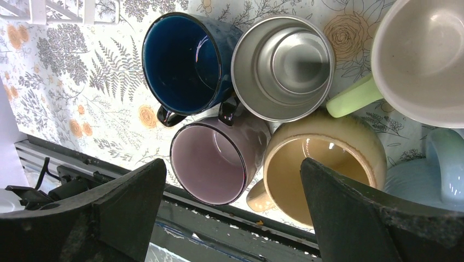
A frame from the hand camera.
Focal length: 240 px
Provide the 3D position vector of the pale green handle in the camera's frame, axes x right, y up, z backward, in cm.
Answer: (8.2, 2.6, -15.2)
